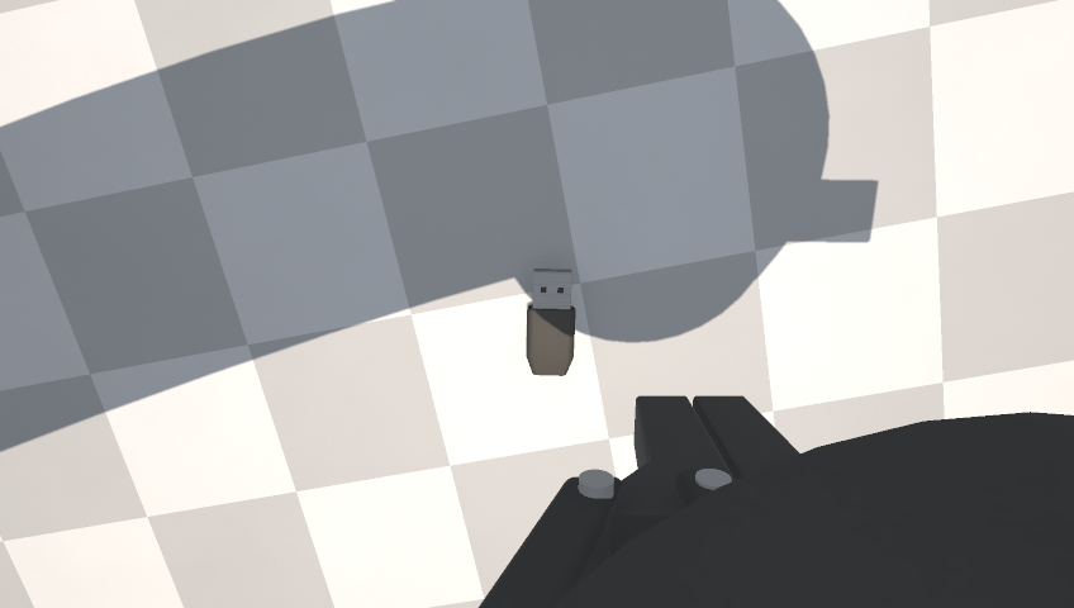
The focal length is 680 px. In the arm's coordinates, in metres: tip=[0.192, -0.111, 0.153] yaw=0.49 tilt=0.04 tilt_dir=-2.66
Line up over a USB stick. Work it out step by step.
USB stick: at (551, 323)
Where the gripper would land: (627, 283)
Gap right in the picture ≈ -0.024 m
Gap up in the picture ≈ -0.011 m
Picture right, in the arm's axes = (cos(yaw), sin(yaw)) = (cos(0.49), sin(0.49)) = (0.882, 0.471)
Picture up, in the arm's axes = (-sin(yaw), cos(yaw)) = (-0.471, 0.882)
Move = gap right × picture right + gap up × picture up = -0.024 × (0.882, 0.471) + (-0.011) × (-0.471, 0.882) = (-0.016, -0.021) m
Target = tip + move = (0.192, -0.111) + (-0.016, -0.021) = (0.176, -0.132) m
Length of the move = √((-0.016)² + (-0.021)²) = 0.026 m
Lined up before moving (within 0.02 m)? 0.026 ≥ 0.02, so no
